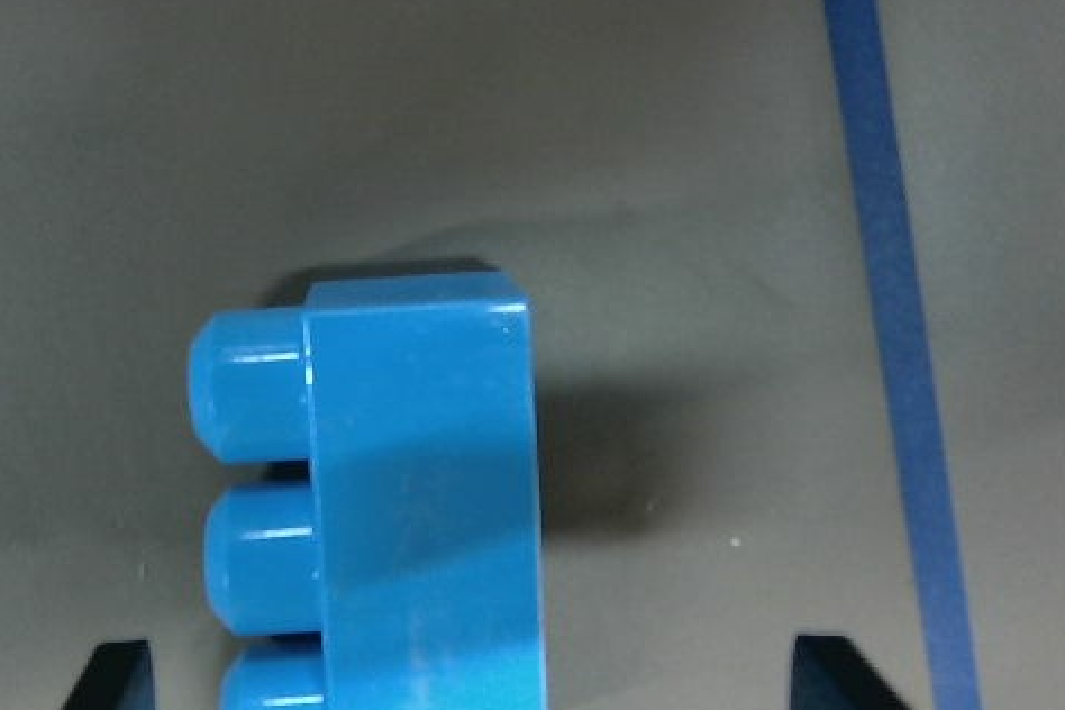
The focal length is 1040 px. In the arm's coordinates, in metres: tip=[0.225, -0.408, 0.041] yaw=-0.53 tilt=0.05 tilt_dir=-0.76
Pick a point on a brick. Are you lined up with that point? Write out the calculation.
Brick: at (394, 544)
Spot straight below the gripper: (466, 601)
Gap right in the picture ≈ -0.013 m
Gap up in the picture ≈ 0.010 m
Picture right, in the arm's axes = (cos(yaw), sin(yaw)) = (cos(-0.53), sin(-0.53)) = (0.863, -0.506)
Picture up, in the arm's axes = (-sin(yaw), cos(yaw)) = (0.506, 0.863)
Move = gap right × picture right + gap up × picture up = -0.013 × (0.863, -0.506) + 0.010 × (0.506, 0.863) = (-0.006, 0.015) m
Target = tip + move = (0.225, -0.408) + (-0.006, 0.015) = (0.219, -0.393) m
Length of the move = √((-0.006)² + 0.015²) = 0.016 m
Lined up (within 0.02 m)? 0.016 < 0.02, so yes
